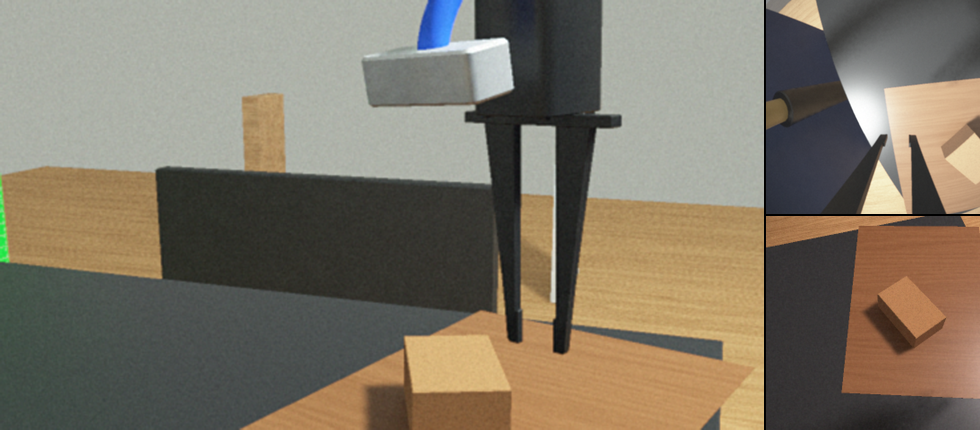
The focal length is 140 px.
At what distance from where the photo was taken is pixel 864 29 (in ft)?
0.742

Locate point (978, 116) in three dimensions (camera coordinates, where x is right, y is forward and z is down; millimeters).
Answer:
(188, 205, 22)

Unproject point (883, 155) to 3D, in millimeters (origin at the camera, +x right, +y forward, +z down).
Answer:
(19, 275, 98)

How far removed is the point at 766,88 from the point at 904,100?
477mm

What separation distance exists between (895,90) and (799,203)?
47.3 cm

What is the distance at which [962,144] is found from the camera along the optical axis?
7.27 inches

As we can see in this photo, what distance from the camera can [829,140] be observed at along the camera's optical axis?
2.130 feet

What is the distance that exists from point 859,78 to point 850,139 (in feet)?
2.035

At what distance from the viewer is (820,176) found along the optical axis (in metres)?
0.503

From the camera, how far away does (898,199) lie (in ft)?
3.791

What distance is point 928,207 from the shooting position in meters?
0.051

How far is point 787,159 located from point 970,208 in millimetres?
577

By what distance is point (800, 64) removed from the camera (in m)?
0.616

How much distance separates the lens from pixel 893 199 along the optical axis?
46.19 inches

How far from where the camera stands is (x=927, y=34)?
0.199 metres

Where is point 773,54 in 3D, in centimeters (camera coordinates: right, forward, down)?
(-42.5, 46.2, -19.6)
